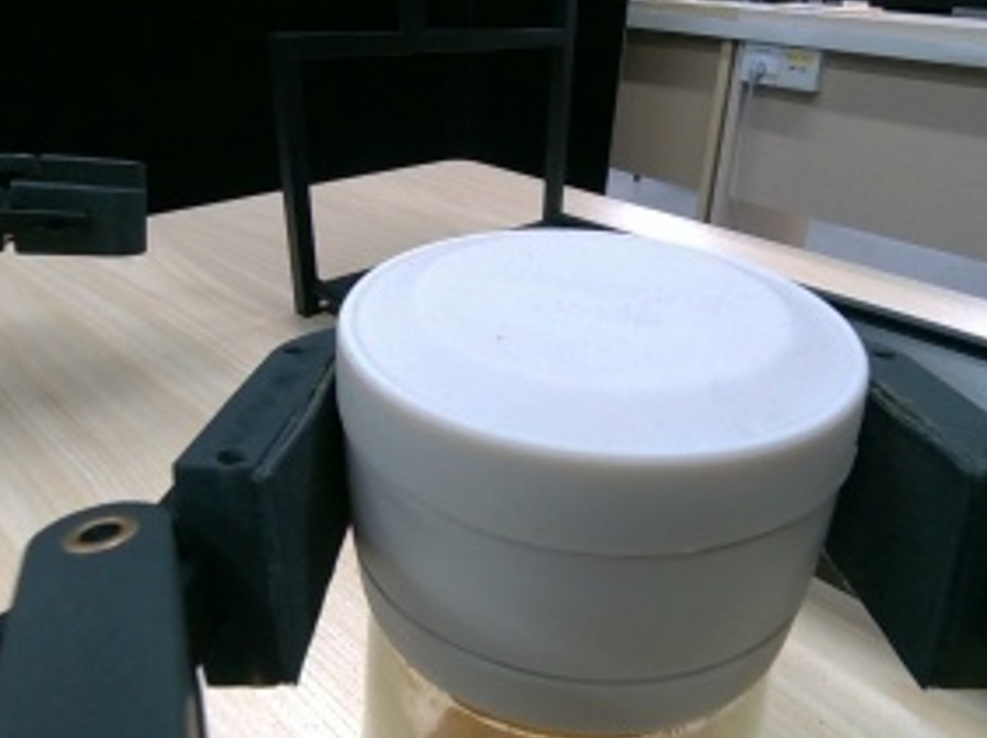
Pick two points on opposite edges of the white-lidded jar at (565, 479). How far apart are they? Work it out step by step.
True span ≈ 5.0 cm
Edge pixels: (347, 443), (827, 523)
Apparent span = √((827 − 347)² + (523 − 443)²) = 487 px
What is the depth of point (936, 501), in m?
0.074
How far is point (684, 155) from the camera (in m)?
1.751
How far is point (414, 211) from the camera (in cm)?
56.6
